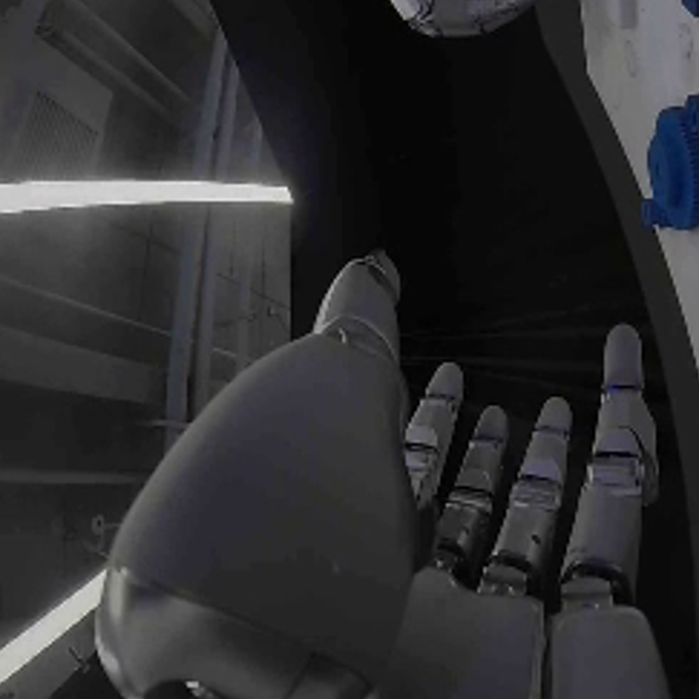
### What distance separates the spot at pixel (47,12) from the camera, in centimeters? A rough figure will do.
It's about 184 cm away.

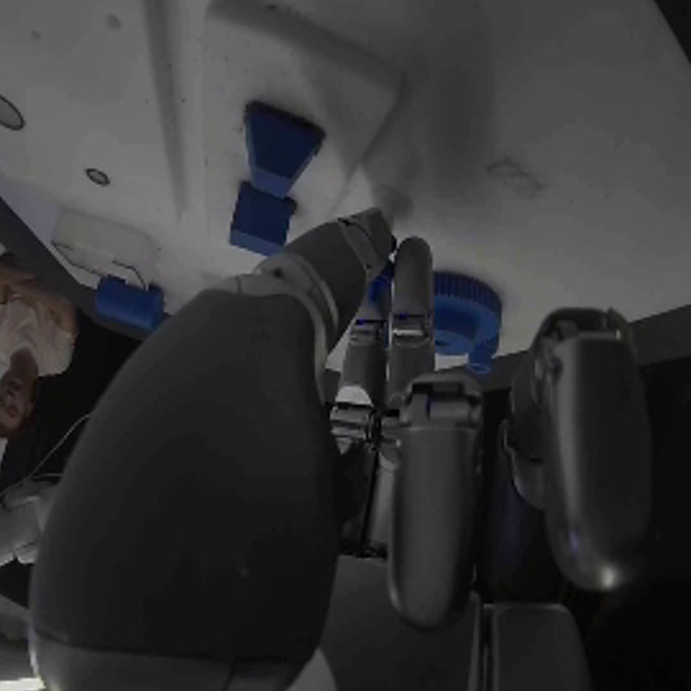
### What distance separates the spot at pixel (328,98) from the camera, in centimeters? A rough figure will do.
It's about 8 cm away.

